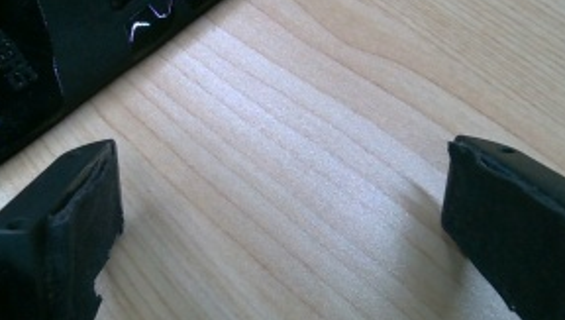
Camera distance of the spot at pixel (163,156) (cm)? -> 11.1 cm.
Does the gap between the lens and the spot at pixel (389,271) exceed 8 cm? Write 1 for yes and 0 for no. -> 1
Of the spot at pixel (326,252) and the spot at pixel (513,279), which has the smaller depth? -> The spot at pixel (513,279).
